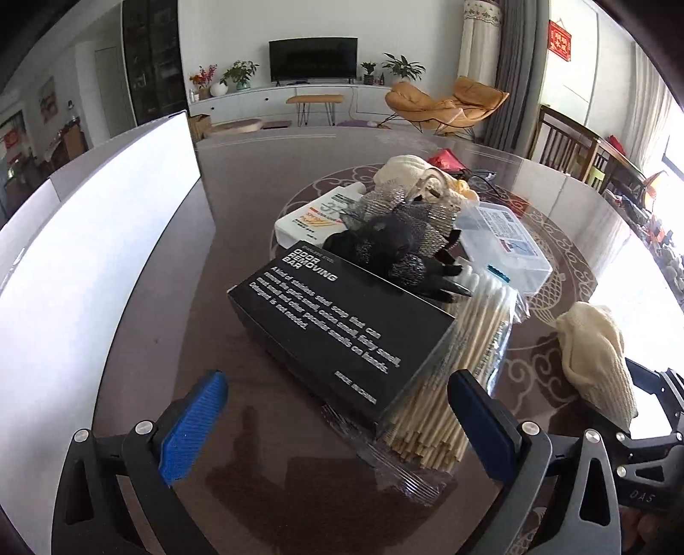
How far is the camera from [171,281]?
18.6cm

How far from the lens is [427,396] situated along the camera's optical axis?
0.118 meters

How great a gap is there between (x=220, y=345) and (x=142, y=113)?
393.7 centimetres

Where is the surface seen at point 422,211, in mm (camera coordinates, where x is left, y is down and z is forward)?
(-60, -58, 170)

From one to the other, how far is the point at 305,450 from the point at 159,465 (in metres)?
0.081

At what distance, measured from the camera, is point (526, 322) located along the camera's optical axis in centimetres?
16.4

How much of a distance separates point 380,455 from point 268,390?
69 millimetres

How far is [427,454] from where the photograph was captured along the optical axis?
0.350 ft

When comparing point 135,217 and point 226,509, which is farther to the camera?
point 135,217

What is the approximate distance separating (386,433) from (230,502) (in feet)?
0.290

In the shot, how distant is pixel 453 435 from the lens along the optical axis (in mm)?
105

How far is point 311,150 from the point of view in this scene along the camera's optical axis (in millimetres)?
359

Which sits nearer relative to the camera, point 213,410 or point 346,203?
point 213,410

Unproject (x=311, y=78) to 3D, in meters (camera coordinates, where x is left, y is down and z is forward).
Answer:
(0.253, -2.279, 2.076)

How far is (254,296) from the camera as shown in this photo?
0.433ft

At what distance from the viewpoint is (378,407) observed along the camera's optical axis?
0.092m

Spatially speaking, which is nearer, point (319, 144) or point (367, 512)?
point (367, 512)
